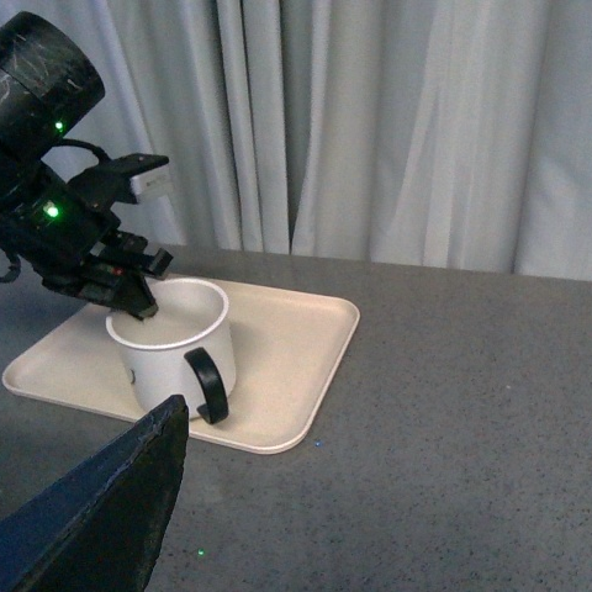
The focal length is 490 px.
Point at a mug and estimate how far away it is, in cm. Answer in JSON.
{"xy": [176, 352], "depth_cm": 36.6}
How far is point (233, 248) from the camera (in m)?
0.704
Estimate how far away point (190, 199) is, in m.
0.689
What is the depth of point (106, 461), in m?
0.077
